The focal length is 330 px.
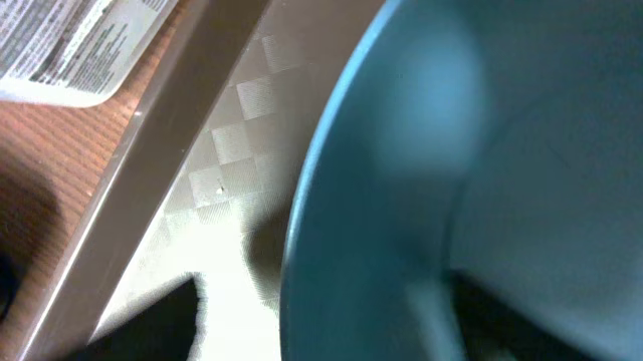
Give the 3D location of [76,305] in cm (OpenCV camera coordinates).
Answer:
(-9.1, 4.8, 12.2)

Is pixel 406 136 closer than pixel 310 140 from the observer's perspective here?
Yes

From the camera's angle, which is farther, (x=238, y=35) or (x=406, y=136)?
(x=238, y=35)

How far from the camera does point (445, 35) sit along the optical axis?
75mm

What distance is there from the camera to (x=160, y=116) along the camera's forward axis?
0.368 feet

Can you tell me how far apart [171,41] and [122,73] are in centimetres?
2.0

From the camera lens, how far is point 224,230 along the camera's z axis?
116 mm

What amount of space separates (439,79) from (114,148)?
11.3cm

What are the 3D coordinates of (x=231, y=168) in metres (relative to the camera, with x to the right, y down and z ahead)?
(-0.030, -0.004, 0.115)

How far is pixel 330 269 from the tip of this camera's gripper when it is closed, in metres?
0.024

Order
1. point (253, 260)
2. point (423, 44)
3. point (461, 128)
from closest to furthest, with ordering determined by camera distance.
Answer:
point (423, 44) → point (461, 128) → point (253, 260)

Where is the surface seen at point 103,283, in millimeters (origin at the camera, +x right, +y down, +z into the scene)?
(-81, 39, 122)

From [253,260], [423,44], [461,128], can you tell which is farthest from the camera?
[253,260]

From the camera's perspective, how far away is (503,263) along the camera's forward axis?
105 millimetres

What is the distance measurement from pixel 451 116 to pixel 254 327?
97 millimetres

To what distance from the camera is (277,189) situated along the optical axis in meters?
0.113

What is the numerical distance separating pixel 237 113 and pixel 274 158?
20mm

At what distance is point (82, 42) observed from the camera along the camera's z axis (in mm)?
88

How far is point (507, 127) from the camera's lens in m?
0.100

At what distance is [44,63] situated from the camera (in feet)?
0.274

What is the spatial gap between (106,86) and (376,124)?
93 millimetres

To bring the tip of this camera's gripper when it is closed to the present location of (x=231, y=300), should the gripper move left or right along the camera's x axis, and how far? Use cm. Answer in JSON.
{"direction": "left", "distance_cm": 3.1}

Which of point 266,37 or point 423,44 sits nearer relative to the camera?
point 423,44

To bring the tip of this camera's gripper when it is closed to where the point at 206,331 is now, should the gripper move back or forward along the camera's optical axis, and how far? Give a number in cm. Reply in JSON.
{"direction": "forward", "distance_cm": 2.5}

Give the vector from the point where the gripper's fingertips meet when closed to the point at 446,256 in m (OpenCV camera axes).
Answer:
(0.041, -0.010, 0.010)

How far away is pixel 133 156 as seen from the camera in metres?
0.112
